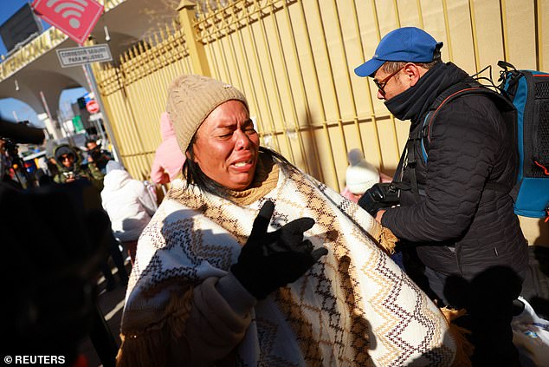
Query: What is the distance between the camera and the blue baseball cap located at (x=401, y=49)? Report lengths in inches. Answer in a sentence.
Result: It's 46.1 inches away.
Query: How long is it, the black puffy jacket located at (x=460, y=181)? Report lengths in inches. Answer in a sentence.
Result: It's about 24.1 inches long.
Query: Range to the black glove located at (x=274, y=254)? Report lengths in inches. Answer in a sentence.
Result: The depth is 32.1 inches.
